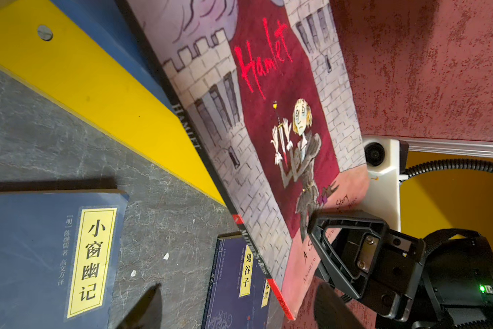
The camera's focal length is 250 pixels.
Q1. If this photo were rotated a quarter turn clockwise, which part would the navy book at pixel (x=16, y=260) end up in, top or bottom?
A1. top

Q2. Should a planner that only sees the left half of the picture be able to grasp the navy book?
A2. yes

